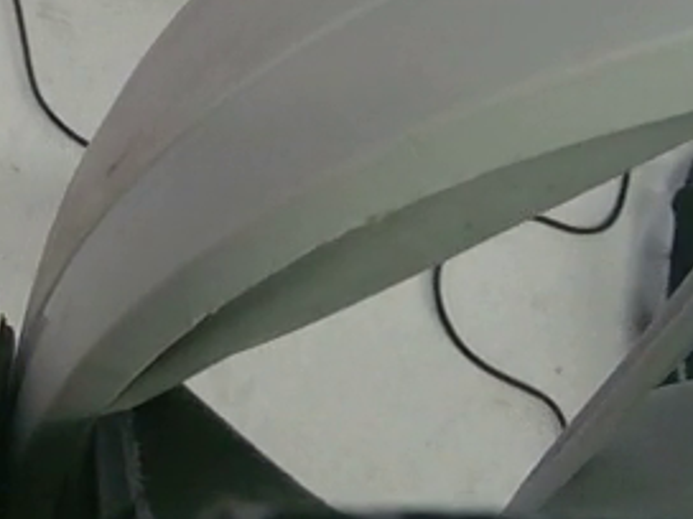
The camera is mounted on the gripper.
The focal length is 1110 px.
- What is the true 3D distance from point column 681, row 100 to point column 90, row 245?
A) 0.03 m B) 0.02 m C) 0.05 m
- C
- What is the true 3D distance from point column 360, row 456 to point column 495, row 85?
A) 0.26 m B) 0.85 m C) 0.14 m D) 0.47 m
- D
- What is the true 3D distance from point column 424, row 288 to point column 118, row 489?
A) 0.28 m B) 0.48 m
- B
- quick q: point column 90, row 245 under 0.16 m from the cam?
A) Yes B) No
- A
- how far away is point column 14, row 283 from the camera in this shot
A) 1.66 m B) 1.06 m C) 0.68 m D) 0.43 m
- D
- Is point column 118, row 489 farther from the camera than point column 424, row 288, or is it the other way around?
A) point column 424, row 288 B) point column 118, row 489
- A
